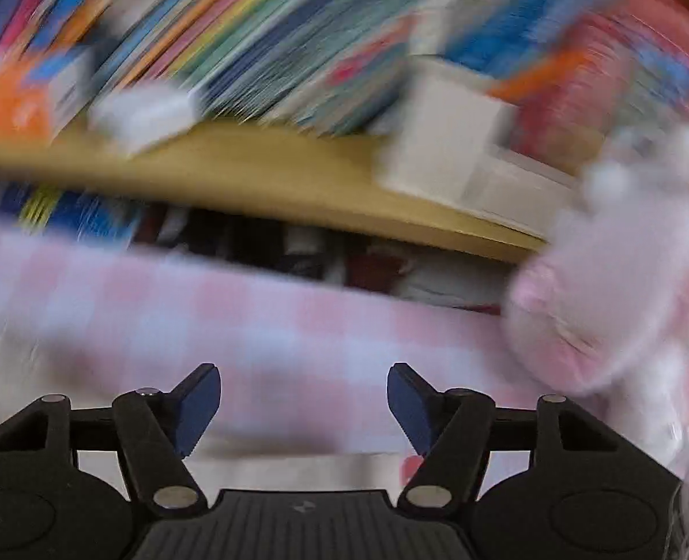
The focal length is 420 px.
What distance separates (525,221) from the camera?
253 mm

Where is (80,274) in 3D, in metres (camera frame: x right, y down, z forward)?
(-0.143, -0.002, 0.203)

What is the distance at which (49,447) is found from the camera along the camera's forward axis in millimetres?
58

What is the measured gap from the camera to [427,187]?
0.244m

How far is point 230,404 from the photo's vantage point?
0.597ft

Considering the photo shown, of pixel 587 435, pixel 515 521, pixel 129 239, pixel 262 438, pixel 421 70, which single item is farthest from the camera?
pixel 129 239

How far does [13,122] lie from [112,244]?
135 millimetres

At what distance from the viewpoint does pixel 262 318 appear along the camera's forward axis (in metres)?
0.218

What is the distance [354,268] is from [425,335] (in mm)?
128

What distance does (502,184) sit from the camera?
24.3 centimetres

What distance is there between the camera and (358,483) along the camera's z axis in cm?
17.2

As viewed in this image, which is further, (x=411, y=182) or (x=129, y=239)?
(x=129, y=239)

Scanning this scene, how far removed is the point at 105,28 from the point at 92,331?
0.199 m

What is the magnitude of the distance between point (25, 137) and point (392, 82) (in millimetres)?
233

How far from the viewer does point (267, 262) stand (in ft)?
1.123

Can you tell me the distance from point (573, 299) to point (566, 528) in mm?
173

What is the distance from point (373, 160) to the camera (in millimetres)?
270

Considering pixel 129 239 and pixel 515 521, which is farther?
pixel 129 239

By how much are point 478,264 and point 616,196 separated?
0.113m

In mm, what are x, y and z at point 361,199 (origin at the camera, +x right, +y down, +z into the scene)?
(10, -45, 241)

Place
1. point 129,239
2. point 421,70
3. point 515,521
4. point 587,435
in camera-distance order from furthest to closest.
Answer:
point 129,239
point 421,70
point 587,435
point 515,521

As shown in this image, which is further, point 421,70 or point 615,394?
point 421,70

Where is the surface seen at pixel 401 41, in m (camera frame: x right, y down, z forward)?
(0.036, -0.139, 0.224)
